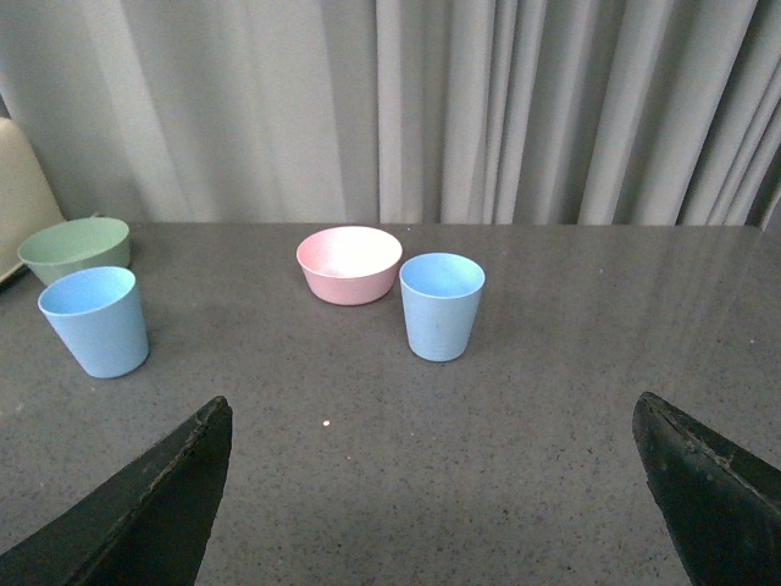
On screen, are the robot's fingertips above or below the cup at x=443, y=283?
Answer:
below
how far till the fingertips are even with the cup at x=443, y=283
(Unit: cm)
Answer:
roughly 35.4 centimetres
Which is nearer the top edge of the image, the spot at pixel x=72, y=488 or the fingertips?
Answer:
the fingertips
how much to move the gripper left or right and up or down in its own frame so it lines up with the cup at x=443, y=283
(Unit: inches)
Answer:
1.7 inches to the right and 6.4 inches down
